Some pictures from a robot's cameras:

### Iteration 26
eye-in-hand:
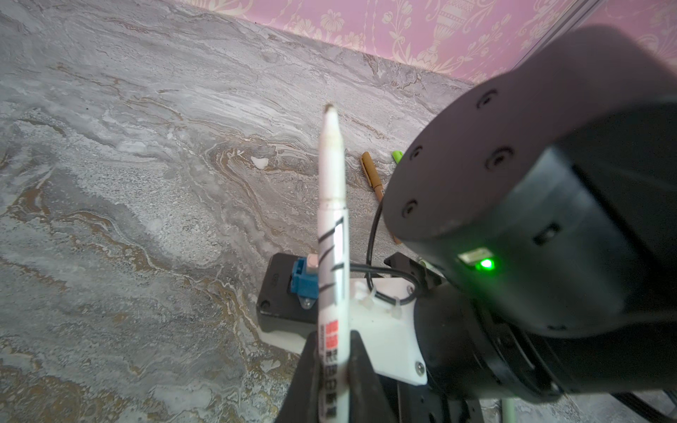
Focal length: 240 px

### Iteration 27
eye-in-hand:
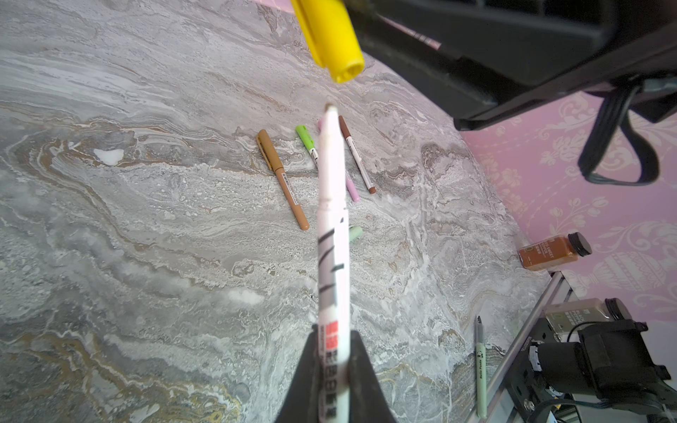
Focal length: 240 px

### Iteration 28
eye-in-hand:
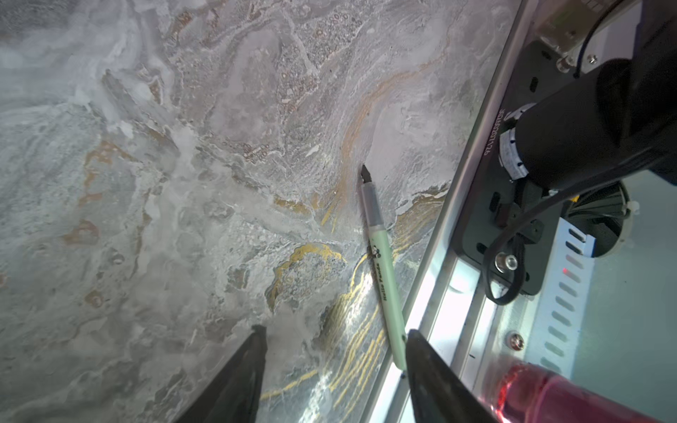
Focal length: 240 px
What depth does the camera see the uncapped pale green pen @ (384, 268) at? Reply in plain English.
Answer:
I'd say 6.0 inches.
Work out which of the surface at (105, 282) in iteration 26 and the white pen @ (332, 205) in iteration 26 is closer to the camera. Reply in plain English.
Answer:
The white pen @ (332, 205) in iteration 26 is closer to the camera.
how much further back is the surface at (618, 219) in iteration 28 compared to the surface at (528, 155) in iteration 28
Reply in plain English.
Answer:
Depth difference is 1.3 inches.
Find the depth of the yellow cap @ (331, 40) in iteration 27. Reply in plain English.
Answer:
The depth is 2.7 inches.
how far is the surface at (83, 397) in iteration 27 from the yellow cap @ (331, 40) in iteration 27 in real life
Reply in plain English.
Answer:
Straight line: 9.8 inches.
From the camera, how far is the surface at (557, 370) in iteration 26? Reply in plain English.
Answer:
Around 3.7 inches.
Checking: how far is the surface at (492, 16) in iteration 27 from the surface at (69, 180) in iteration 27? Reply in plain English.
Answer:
Roughly 12.0 inches in a straight line.
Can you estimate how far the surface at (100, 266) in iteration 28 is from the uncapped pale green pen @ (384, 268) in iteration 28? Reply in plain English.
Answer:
About 6.4 inches, straight-line.
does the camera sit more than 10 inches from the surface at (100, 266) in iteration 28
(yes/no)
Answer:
No.
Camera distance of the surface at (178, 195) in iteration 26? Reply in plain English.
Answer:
About 9.6 inches from the camera.
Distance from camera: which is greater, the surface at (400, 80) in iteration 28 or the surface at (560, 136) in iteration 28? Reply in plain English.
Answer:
the surface at (400, 80) in iteration 28
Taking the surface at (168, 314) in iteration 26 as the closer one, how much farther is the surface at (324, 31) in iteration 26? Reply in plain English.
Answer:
It's 12.8 inches deeper.
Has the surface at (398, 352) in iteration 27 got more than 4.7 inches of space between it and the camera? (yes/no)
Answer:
Yes.
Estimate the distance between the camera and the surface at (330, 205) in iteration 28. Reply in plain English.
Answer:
It's about 6.3 inches away.
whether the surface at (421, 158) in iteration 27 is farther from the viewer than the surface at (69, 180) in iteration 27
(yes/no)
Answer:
Yes.
